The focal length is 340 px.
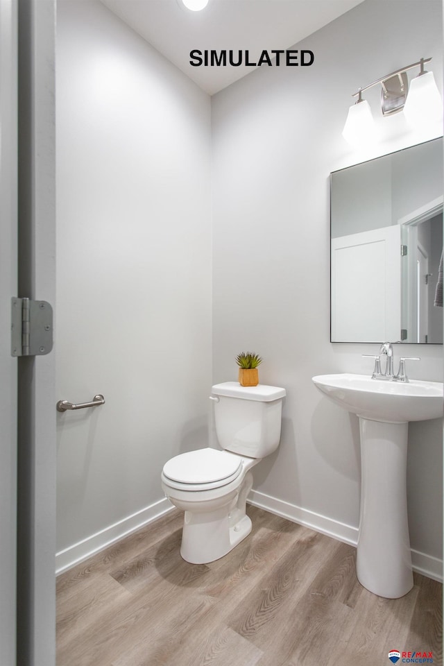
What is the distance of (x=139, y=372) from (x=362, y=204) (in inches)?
59.4

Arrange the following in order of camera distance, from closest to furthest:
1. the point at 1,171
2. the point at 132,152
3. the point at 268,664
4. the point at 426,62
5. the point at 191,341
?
the point at 1,171, the point at 268,664, the point at 426,62, the point at 132,152, the point at 191,341

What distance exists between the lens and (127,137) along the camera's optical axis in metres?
1.88

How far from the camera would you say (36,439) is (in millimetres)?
683

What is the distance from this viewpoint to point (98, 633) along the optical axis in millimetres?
1266

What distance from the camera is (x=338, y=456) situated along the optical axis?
1.85 metres

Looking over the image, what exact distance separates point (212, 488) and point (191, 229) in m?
1.61

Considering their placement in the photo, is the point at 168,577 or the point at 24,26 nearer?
the point at 24,26

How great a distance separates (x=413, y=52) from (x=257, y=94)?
92 centimetres

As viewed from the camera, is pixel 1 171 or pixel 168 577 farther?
pixel 168 577

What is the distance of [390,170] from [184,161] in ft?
4.14

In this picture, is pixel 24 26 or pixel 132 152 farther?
pixel 132 152

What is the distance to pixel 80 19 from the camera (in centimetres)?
165

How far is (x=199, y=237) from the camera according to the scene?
2375mm

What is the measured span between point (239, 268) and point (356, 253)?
0.78 m

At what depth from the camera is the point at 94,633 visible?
4.16 ft

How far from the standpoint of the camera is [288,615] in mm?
1340

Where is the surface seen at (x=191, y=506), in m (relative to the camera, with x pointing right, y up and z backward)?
(-0.14, -0.78, -1.53)

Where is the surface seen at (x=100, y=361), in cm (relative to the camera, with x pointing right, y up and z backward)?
(-63, -15, -176)

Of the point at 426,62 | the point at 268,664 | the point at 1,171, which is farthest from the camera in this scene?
the point at 426,62

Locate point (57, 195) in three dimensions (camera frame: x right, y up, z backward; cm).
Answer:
(-76, 63, -157)

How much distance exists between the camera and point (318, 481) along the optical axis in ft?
6.34

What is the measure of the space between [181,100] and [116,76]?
1.70ft
